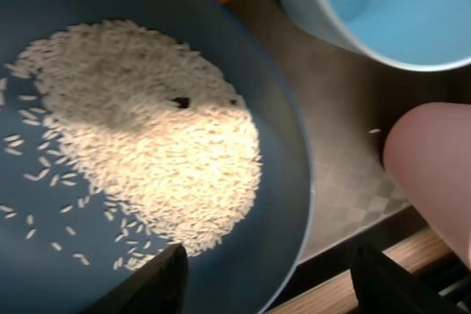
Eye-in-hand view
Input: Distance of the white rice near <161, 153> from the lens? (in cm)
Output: I'd say 15.2 centimetres.
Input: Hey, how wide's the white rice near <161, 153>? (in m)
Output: My estimate is 0.093 metres.
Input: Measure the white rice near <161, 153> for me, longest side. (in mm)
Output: Around 132 millimetres, longest side.
